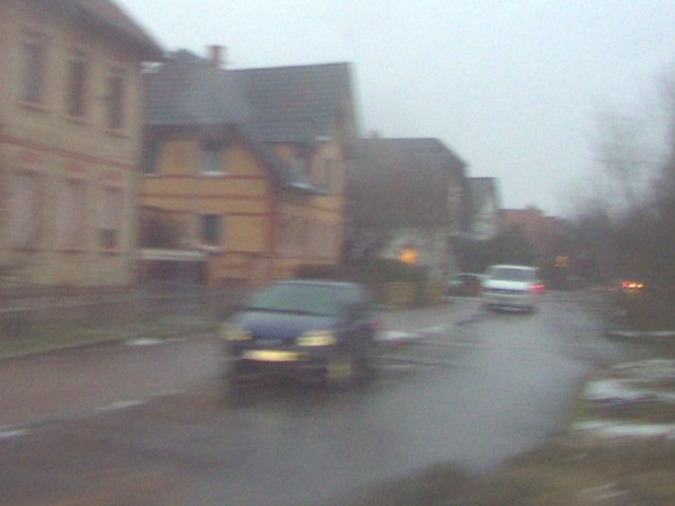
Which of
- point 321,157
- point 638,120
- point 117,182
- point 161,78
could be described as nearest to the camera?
point 638,120

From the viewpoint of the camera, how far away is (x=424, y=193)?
53.8 meters

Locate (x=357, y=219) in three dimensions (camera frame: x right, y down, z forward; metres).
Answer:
(0.87, -1.60, 52.74)

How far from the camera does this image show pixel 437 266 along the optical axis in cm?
5067

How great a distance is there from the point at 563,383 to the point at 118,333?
7181 mm

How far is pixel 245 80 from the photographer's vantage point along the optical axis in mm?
45977

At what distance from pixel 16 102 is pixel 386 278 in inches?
946

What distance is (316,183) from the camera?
136 feet

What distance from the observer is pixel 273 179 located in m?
38.3

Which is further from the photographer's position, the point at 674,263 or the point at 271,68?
the point at 271,68

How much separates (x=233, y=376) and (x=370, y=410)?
2.54 meters

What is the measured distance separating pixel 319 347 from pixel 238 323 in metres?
1.21

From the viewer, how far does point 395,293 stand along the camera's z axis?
38.0 meters

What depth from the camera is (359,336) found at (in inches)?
581

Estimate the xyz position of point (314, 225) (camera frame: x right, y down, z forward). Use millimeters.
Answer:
(-1024, -1115, 43412)

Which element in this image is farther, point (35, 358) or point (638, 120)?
point (35, 358)

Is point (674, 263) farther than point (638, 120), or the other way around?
point (674, 263)

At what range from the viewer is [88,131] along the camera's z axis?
2408 cm

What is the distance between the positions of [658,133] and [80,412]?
6.33 metres

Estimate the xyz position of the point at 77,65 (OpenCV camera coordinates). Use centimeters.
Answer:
(-626, -446, 2414)

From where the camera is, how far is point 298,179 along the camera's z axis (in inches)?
1524

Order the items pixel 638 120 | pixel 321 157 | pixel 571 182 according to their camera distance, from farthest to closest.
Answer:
pixel 321 157 → pixel 571 182 → pixel 638 120

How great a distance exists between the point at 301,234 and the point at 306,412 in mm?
30597
